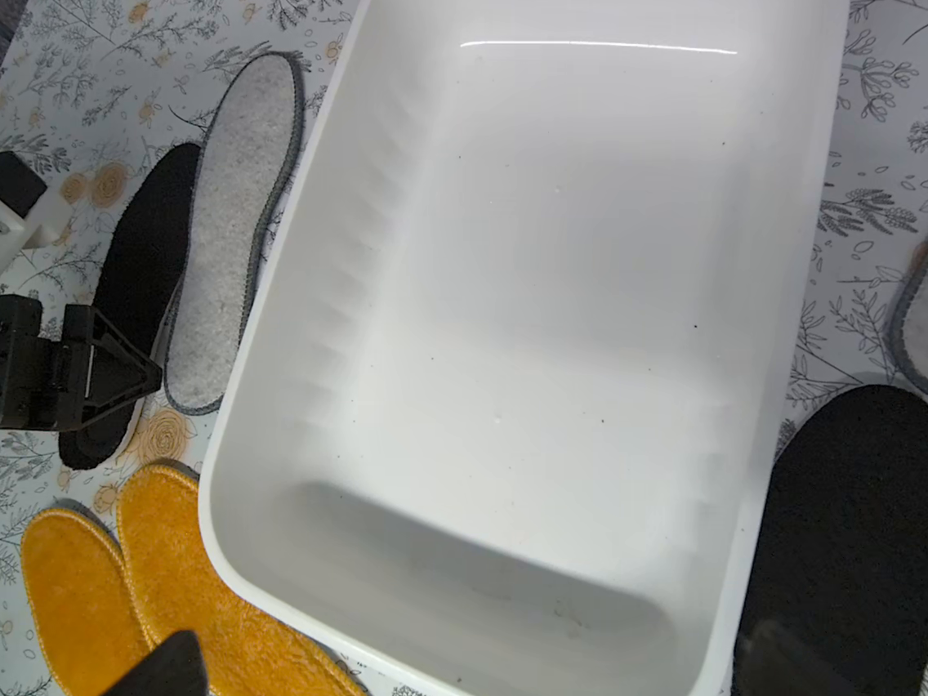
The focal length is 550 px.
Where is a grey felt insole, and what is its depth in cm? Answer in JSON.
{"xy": [258, 122], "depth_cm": 42.1}
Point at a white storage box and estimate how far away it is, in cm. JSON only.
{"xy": [492, 452], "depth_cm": 30.3}
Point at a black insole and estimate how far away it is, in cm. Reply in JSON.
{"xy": [857, 564], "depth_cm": 24.2}
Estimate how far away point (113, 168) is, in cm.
46.1
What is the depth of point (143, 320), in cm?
40.6
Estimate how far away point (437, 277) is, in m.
0.333
